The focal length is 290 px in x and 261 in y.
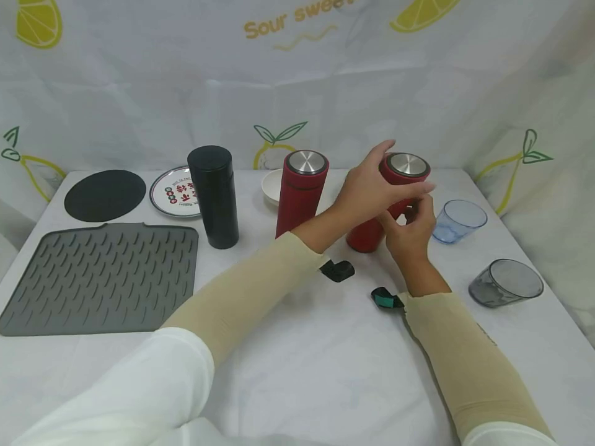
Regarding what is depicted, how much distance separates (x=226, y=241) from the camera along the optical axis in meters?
0.552

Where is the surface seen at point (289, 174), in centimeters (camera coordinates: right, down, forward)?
(-1.2, -7.9, 42.8)

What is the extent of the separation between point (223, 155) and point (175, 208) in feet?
0.869

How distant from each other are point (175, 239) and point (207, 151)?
0.248 metres

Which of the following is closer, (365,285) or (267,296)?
(267,296)

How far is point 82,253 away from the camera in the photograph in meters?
0.511

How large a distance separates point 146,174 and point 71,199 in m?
0.186

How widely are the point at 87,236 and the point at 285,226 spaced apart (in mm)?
407

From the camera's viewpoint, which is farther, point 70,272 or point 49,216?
point 49,216

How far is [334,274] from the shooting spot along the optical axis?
16.34 inches

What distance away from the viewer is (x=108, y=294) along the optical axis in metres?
0.468

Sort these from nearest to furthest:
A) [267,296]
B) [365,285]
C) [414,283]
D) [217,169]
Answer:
[267,296] → [217,169] → [414,283] → [365,285]

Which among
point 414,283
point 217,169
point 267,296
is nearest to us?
point 267,296

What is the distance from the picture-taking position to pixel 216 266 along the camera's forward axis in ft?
1.759

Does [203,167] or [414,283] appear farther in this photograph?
[414,283]

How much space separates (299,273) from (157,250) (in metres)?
0.313

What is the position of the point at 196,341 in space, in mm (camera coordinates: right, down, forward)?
(-109, 142, 300)

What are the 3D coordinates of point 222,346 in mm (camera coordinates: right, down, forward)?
(-93, 170, 349)

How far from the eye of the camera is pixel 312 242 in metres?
0.398

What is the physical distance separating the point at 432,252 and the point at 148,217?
59.0cm

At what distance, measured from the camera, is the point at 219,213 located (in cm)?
49.0

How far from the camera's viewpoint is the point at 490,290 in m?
0.522

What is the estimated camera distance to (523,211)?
2.174 ft
